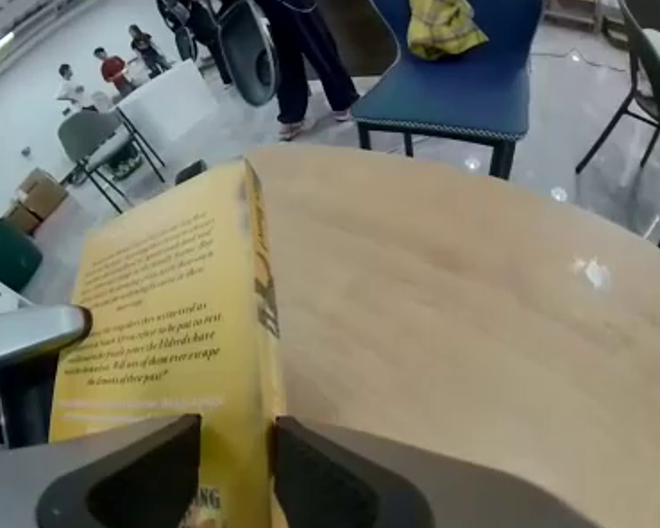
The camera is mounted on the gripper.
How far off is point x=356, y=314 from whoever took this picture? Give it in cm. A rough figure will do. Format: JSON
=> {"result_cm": 27}
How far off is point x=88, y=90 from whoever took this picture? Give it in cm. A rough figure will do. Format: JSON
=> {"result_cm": 297}
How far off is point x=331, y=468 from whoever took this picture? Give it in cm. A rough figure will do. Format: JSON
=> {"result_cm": 7}
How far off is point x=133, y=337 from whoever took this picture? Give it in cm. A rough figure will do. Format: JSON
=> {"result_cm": 11}
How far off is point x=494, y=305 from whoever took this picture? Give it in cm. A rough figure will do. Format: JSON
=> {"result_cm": 25}
